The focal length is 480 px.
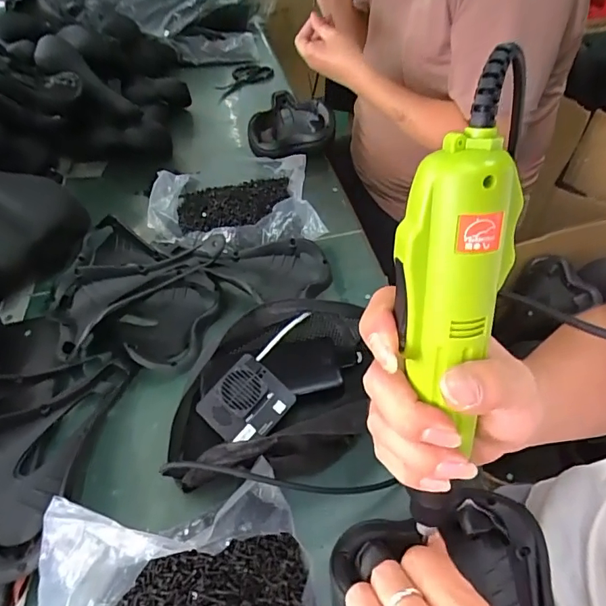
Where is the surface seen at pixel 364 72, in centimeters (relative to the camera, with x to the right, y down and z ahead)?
(9.5, -35.3, 72.6)

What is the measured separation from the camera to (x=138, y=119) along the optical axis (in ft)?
2.89

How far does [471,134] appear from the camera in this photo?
20.7cm

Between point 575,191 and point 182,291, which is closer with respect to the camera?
point 182,291

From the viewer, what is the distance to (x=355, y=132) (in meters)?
0.93

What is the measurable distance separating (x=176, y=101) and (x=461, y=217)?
3.482 ft

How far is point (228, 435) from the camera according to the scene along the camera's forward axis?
0.47 m

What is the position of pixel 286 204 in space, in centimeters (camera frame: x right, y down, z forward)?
(-2.5, -14.8, 71.6)

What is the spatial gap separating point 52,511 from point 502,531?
1.204ft

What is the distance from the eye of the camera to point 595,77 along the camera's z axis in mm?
1033

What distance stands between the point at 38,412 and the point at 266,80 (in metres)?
0.98

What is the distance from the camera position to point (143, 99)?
1.05m

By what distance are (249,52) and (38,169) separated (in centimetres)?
71.7

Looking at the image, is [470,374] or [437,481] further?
[437,481]

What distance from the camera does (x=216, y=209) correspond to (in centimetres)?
73.9

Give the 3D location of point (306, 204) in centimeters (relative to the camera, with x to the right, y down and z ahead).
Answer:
(0.6, -14.9, 72.2)

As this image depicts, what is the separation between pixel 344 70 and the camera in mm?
743

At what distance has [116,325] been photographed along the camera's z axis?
2.037 feet

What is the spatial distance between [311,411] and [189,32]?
1203mm

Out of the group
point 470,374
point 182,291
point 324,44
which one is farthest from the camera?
point 324,44

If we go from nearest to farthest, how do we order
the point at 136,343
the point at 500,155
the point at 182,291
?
the point at 500,155
the point at 136,343
the point at 182,291

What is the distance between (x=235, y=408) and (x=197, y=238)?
313 mm

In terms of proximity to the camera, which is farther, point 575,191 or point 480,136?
point 575,191
